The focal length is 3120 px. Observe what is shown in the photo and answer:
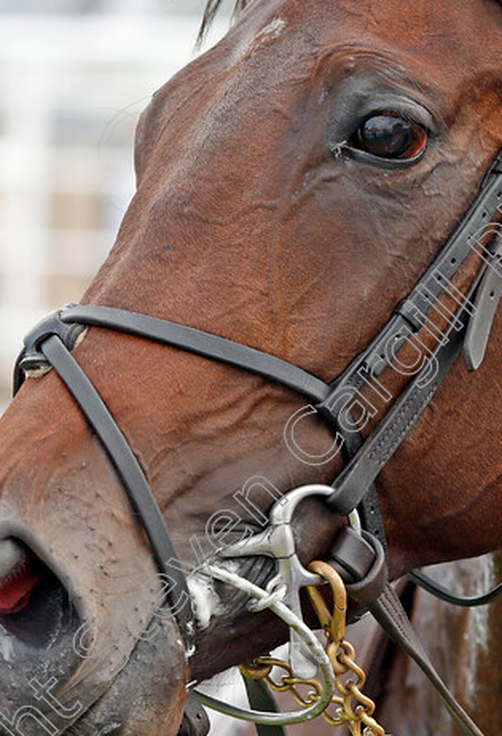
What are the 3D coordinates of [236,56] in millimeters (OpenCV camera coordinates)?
(-20, -440, 4400)

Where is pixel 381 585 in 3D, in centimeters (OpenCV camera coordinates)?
(17, 28, 409)

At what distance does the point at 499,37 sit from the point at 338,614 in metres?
0.90

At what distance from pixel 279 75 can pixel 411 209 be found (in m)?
0.26

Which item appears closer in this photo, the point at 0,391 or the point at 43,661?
the point at 43,661

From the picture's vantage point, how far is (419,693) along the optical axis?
5.07 metres

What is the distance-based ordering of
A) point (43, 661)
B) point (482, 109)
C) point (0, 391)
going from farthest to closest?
point (0, 391)
point (482, 109)
point (43, 661)

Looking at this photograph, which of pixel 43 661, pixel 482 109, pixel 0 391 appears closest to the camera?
pixel 43 661

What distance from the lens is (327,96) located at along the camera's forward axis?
13.7 ft

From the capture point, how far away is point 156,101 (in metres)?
4.57

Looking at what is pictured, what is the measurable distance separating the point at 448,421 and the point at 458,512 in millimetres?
125

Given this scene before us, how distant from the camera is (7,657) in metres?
3.71

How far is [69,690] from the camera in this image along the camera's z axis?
12.1 ft

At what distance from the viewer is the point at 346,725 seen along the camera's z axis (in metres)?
4.79

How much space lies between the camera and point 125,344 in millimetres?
3979

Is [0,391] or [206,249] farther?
[0,391]

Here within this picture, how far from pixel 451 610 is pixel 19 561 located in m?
1.65

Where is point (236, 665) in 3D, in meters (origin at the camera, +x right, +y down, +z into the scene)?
(-0.02, 0.39, 4.14)

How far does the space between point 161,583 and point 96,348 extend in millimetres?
346

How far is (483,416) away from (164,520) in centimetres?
60

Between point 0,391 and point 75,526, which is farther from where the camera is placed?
point 0,391

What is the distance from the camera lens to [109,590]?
3720mm

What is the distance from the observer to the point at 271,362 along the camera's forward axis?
13.1ft
